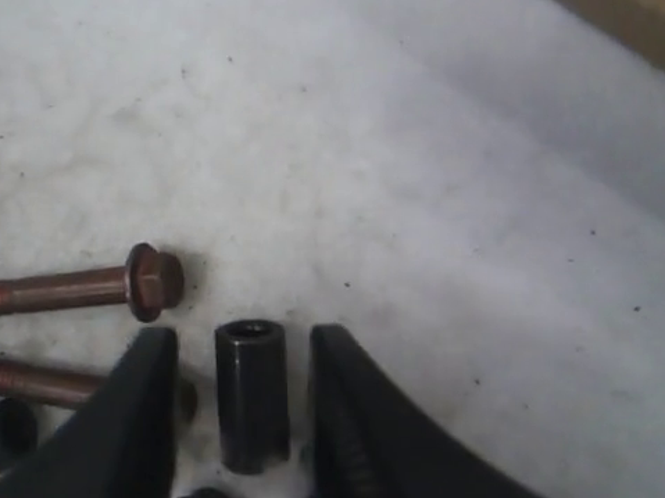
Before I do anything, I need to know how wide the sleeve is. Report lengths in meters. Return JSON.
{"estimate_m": 0.017}

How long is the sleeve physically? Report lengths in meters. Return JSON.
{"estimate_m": 0.036}

